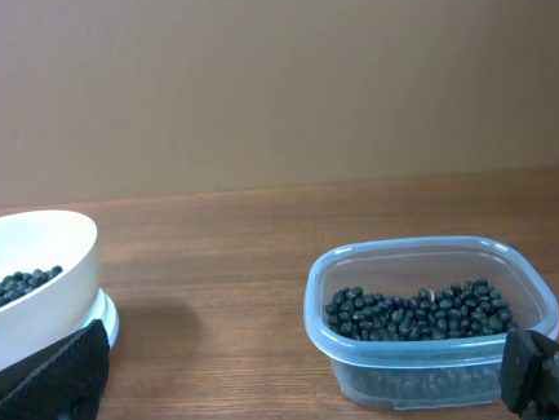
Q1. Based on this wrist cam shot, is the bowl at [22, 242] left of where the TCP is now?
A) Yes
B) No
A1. A) Yes

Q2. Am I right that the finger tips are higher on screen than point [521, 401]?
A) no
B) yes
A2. B) yes

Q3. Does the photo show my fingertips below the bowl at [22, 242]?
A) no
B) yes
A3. B) yes

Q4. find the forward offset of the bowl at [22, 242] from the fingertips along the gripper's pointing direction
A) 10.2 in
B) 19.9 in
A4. A) 10.2 in

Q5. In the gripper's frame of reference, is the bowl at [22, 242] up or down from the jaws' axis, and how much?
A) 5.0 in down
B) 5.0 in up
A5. A) 5.0 in down

